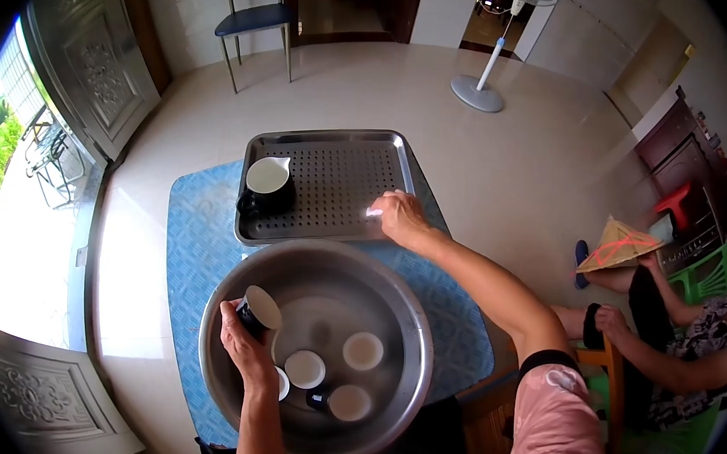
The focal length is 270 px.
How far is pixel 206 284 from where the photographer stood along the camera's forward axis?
0.437 meters

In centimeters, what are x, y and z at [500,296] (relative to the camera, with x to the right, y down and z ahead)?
(17.7, 9.1, 30.7)

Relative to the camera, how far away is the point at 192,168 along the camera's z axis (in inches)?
44.68

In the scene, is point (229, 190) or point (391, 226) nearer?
point (391, 226)

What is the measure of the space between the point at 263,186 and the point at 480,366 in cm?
52.1

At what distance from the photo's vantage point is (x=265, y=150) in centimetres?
55.0

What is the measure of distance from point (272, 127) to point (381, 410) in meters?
1.382

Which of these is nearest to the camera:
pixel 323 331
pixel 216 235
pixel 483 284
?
pixel 483 284

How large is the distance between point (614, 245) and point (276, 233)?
117.0cm

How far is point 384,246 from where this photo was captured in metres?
0.513

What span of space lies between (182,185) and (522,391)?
729 mm

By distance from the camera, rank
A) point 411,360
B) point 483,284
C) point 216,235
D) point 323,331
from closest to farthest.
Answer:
point 483,284 < point 411,360 < point 323,331 < point 216,235

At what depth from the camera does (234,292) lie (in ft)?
1.205

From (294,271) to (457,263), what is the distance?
246 millimetres

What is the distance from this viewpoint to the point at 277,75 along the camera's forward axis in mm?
1529

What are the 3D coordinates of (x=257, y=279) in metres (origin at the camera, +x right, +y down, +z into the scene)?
(-0.167, 0.082, 0.390)

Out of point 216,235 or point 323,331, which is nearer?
point 323,331

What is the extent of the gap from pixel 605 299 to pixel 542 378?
103.8cm

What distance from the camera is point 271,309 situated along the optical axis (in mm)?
314

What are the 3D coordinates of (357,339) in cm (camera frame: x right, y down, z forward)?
(-1.0, 17.3, 38.7)

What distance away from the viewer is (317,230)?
48.7 cm

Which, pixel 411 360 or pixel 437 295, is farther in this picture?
pixel 437 295

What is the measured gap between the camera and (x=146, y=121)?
3.886 feet
